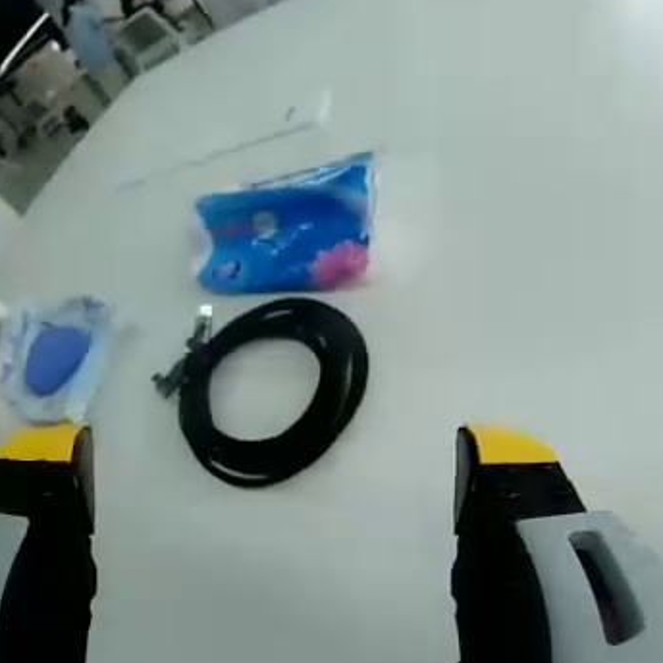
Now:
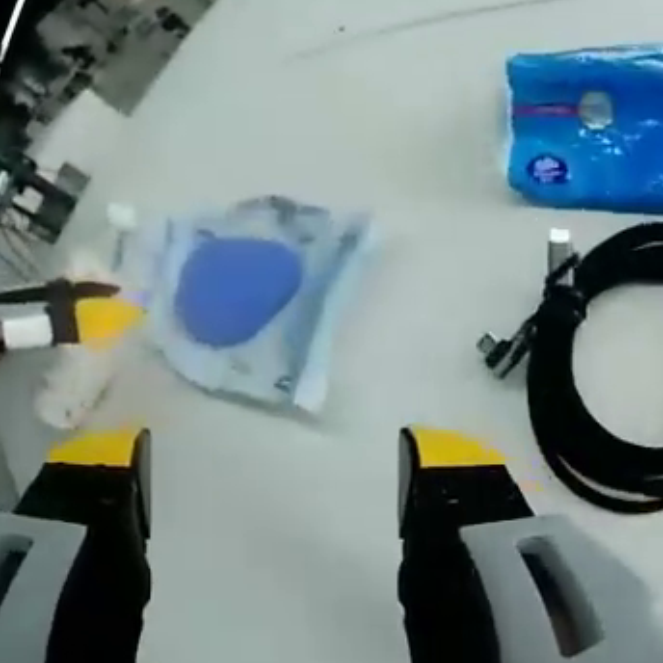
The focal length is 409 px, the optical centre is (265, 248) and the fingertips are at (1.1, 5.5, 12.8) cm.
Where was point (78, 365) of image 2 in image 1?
out of view
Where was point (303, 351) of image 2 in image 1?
[83, 397]
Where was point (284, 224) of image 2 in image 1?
[86, 315]
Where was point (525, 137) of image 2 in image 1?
[218, 249]
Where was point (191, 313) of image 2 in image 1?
[32, 376]
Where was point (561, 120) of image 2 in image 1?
[243, 234]
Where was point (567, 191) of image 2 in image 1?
[235, 283]
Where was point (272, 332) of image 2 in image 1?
[70, 385]
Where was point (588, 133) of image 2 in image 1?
[259, 242]
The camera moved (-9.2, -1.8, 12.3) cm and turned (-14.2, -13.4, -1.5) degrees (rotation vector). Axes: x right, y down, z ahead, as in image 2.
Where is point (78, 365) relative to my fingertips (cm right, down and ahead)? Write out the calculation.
Same point in image 1: out of view, so can't triangulate
Estimated depth ≈ 28.7 cm
Right of the camera ≈ -14.8 cm
Down from the camera ≈ 9.2 cm
From the fingertips = (right, down, depth) - fingertips = (-14.8, 9.2, 28.7) - (1.1, 5.5, 12.8) = (-15.9, 3.7, 15.9) cm
Would the fingertips close on that exact spot? no
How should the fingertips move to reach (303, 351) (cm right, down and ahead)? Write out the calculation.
Same point in image 1: (83, 397)
Lens distortion: too large to triangulate
Estimated depth ≈ 17.6 cm
Right of the camera ≈ 1.7 cm
Down from the camera ≈ 4.6 cm
From the fingertips = (right, down, depth) - fingertips = (1.7, 4.6, 17.6) - (1.1, 5.5, 12.8) = (0.6, -0.9, 4.8) cm
Would the fingertips close on that exact spot? no
